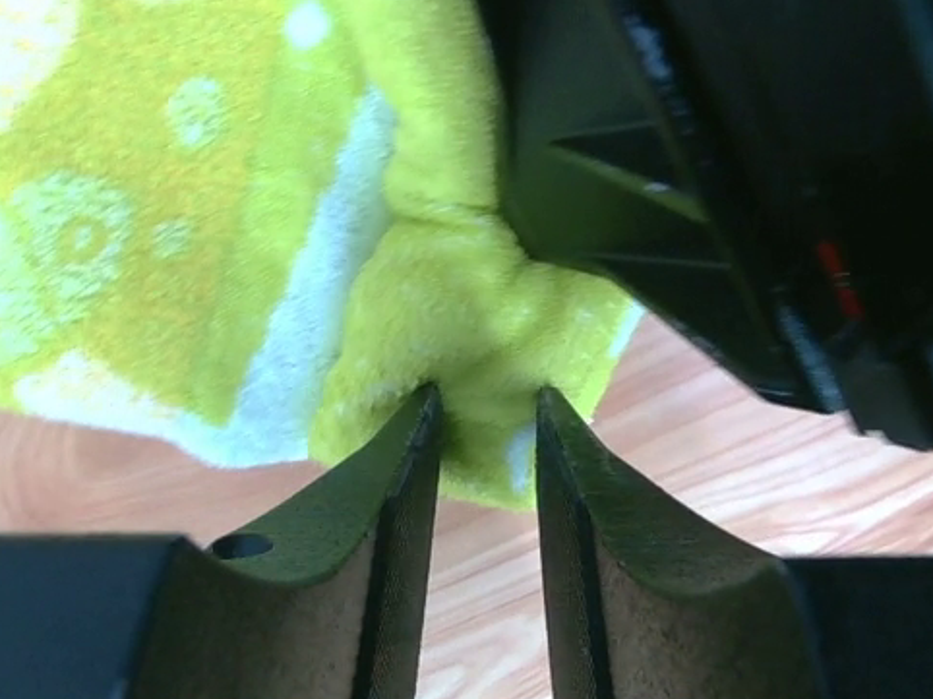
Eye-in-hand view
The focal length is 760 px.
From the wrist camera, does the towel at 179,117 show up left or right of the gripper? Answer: left
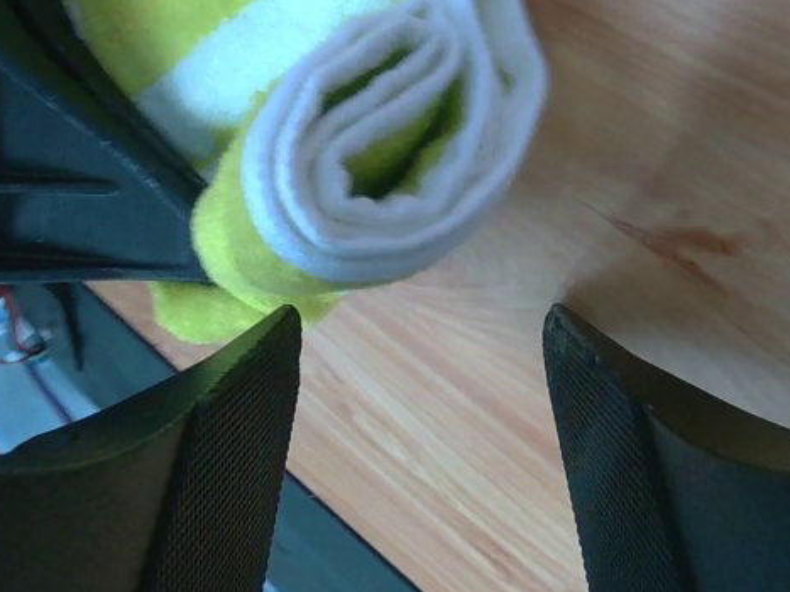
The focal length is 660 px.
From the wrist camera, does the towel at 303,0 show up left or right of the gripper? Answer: left
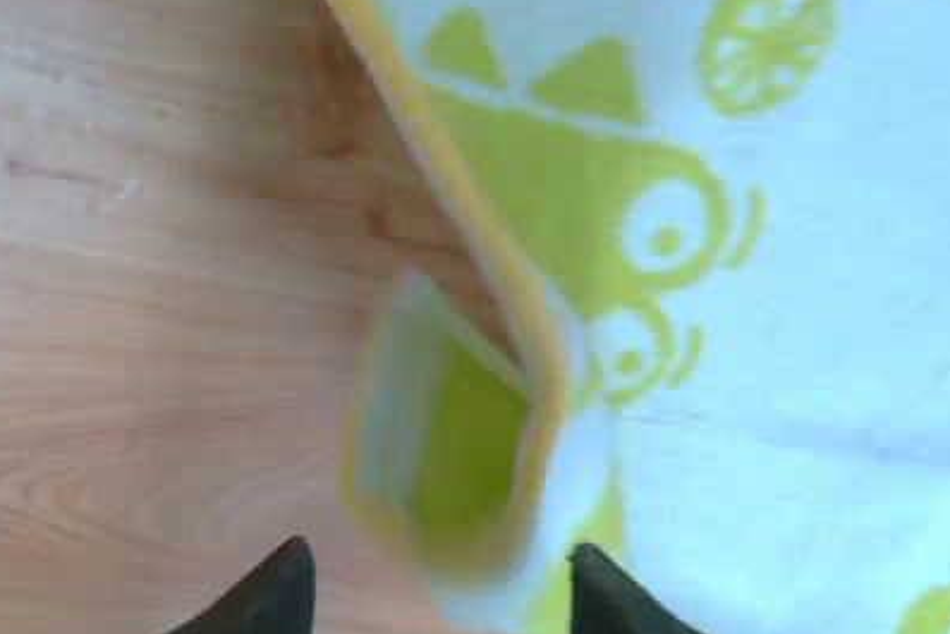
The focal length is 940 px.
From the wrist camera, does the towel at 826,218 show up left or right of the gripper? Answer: right
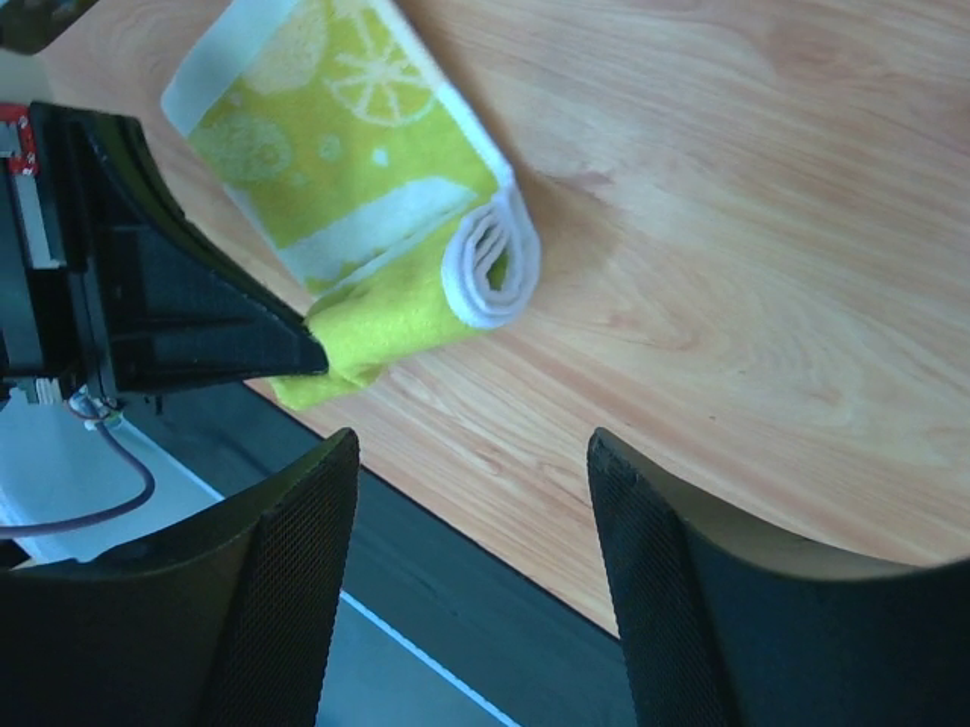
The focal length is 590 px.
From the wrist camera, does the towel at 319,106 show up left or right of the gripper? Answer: left
